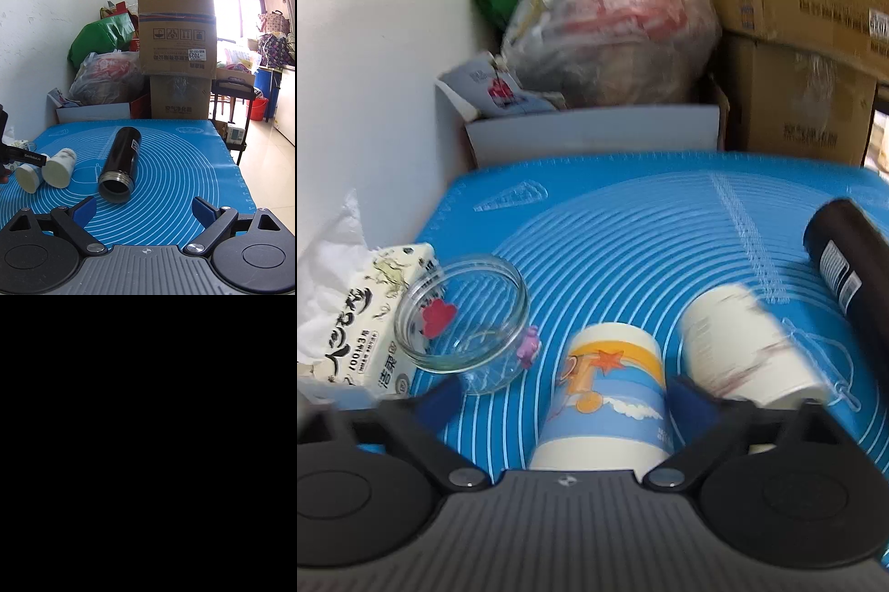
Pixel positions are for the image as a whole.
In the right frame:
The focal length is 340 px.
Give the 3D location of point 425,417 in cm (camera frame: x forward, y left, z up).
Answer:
(10.1, 5.7, -4.2)

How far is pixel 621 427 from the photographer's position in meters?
0.106

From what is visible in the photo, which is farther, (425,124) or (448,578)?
(425,124)

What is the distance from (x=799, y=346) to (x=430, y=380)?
252 mm

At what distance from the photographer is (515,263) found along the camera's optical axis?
285 millimetres

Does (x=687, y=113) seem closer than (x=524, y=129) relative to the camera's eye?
Yes

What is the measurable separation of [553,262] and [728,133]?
16.58 inches

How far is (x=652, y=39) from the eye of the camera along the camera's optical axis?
1.199ft

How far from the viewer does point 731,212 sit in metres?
0.311

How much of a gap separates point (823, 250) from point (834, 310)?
0.047 m

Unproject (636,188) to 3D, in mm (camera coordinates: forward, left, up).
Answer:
(356, -48, 116)

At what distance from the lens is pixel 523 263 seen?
0.931 ft

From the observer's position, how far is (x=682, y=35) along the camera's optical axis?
1.219 feet

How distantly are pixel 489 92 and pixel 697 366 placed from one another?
0.402 meters

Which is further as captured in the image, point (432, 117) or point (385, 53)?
point (432, 117)

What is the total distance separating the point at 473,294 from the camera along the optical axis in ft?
0.709

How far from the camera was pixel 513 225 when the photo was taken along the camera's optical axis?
1.069 feet
